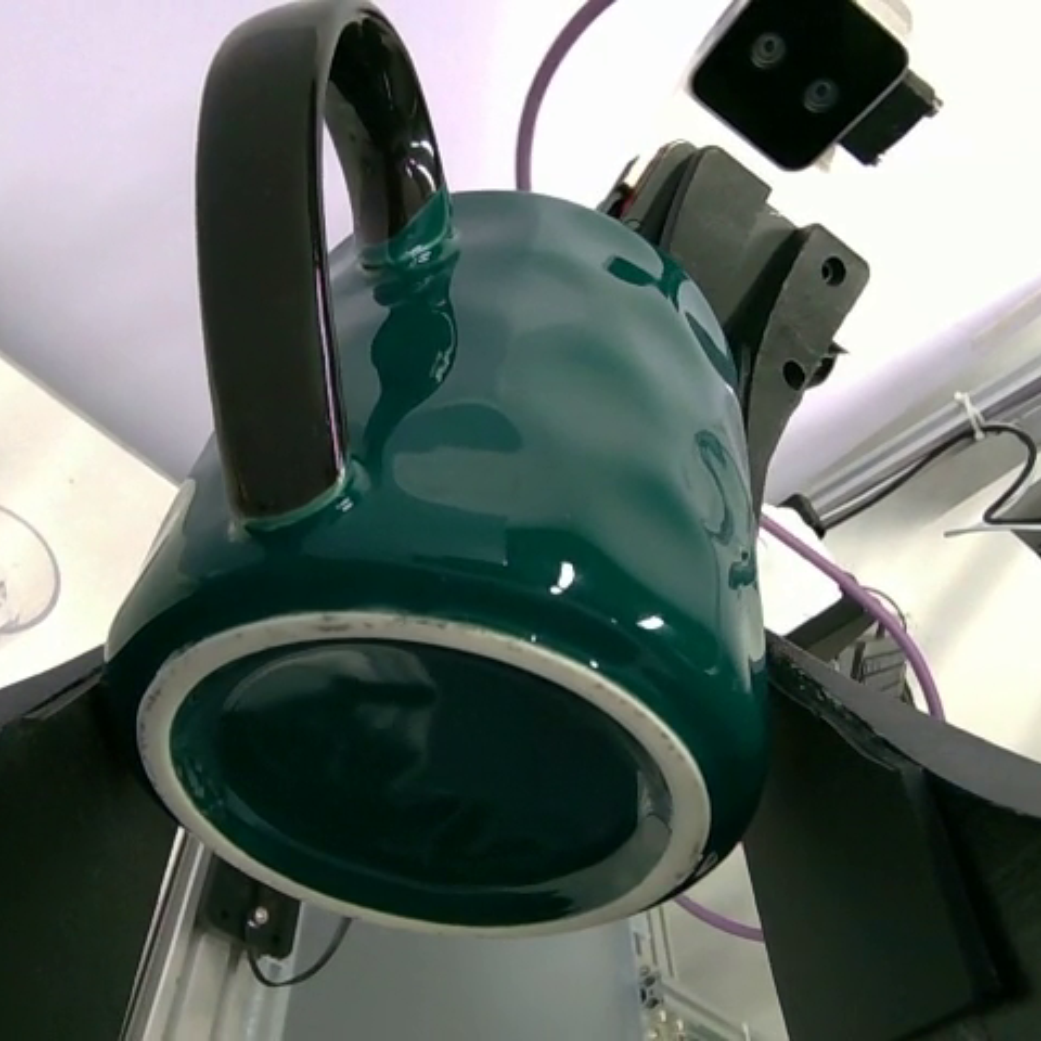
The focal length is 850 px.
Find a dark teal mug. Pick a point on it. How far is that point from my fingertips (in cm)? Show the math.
Where the fingertips would meet: at (461, 627), depth ~ 14.9 cm
Dark teal mug: at (439, 638), depth ~ 7.8 cm
Forward = object depth - fingertip depth = 7.8 - 14.9 = -7.1 cm
Right of the fingertips ~ 0.1 cm
Down from the fingertips ~ -0.7 cm
Straight-line distance = sqrt(forward**2 + right**2 + down**2) = sqrt((-7.1)**2 + 0.1**2 + (-0.7)**2) = 7.1 cm
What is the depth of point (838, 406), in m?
0.744
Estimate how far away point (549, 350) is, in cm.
9.9
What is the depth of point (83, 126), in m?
0.594
